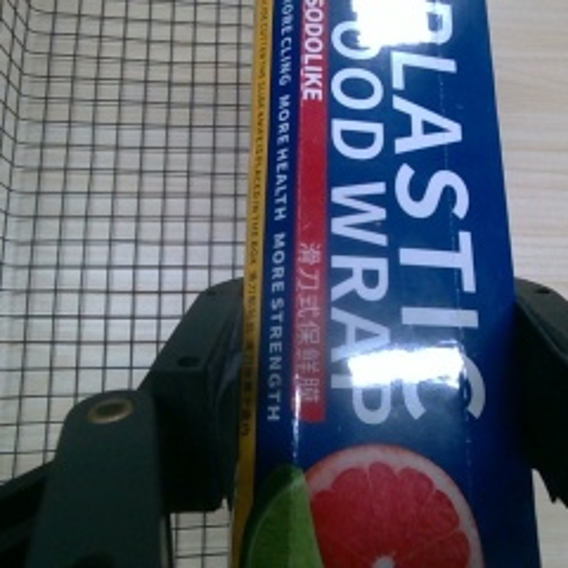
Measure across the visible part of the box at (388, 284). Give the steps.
Physical size ≈ 4.7 cm
Edge pixels: (244, 284), (512, 284)
Size in the image = 512 - 244 = 268 px
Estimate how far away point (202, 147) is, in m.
0.281
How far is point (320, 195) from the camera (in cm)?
9.0
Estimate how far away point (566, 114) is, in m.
0.312
